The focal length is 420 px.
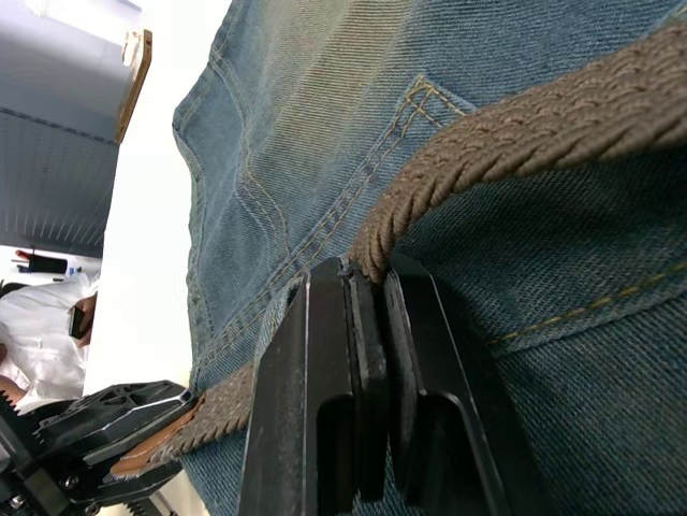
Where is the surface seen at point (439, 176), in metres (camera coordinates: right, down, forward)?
(0.018, -0.014, 0.075)

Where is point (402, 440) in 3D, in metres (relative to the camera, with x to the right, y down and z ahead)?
(0.009, 0.027, 0.061)

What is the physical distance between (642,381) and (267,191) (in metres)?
0.147

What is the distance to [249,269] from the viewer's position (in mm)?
183

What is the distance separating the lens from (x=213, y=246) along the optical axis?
21.4 cm

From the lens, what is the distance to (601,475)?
0.222 ft

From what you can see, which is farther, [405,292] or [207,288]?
[207,288]

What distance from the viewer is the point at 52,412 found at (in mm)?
181

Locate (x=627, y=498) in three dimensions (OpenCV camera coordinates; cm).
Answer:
(4.5, 3.9, 6.5)

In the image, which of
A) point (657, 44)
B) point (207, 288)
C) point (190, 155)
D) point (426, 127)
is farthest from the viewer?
point (190, 155)

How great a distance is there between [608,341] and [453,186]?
0.038m

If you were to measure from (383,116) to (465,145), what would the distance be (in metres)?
0.062

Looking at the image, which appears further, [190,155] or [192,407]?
[190,155]

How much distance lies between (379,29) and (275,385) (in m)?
0.127

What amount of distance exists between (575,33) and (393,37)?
63mm

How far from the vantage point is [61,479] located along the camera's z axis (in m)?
0.167

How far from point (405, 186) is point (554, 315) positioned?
37 mm

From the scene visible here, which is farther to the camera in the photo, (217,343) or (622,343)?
(217,343)

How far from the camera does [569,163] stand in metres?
0.063

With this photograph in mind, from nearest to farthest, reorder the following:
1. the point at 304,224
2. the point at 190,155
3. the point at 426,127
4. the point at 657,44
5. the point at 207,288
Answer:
1. the point at 657,44
2. the point at 426,127
3. the point at 304,224
4. the point at 207,288
5. the point at 190,155

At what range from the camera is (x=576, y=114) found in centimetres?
6.3

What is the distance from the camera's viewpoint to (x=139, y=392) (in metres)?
0.178

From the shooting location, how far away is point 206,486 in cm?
12.7
